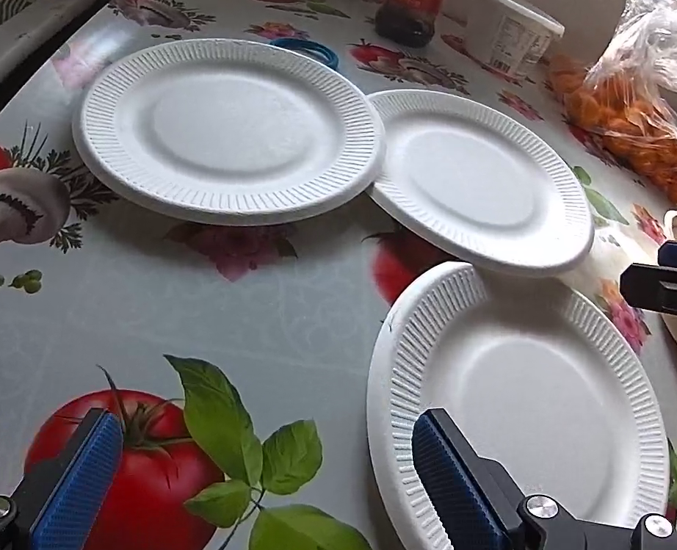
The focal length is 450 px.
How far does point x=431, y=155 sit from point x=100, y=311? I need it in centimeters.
Looks like 21.9 centimeters.
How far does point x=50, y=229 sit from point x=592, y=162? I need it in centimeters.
Looks like 45.6 centimeters.
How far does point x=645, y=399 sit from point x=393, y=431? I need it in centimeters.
Looks like 16.0 centimeters.
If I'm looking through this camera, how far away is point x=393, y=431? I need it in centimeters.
It's about 15.1 centimeters away.
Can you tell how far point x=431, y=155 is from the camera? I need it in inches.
11.1 inches, roughly.
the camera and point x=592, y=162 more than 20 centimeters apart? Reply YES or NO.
YES
